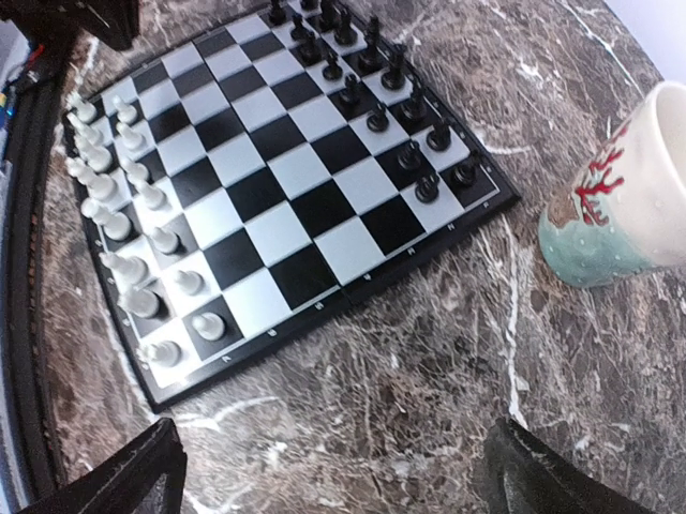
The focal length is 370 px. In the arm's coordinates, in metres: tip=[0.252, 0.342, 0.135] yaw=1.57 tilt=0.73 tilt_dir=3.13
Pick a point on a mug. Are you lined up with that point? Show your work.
Mug: at (621, 203)
Where the gripper would land if it went straight down: (332, 400)
Offset right in the picture ≈ 0.144 m
Offset up in the picture ≈ 0.089 m
Picture right, in the arm's axes = (cos(yaw), sin(yaw)) = (cos(1.57), sin(1.57)) = (0.001, 1.000)
Picture up, in the arm's axes = (-sin(yaw), cos(yaw)) = (-1.000, 0.001)
Move = offset right · picture right + offset up · picture up = 0.144 · (0.001, 1.000) + 0.089 · (-1.000, 0.001) = (-0.089, 0.144) m
Target = tip + move = (0.252, 0.342) + (-0.089, 0.144) = (0.163, 0.486) m
Length of the move = √((-0.089)² + 0.144²) = 0.169 m
Lined up (within 0.02 m)? 0.169 ≥ 0.02, so no
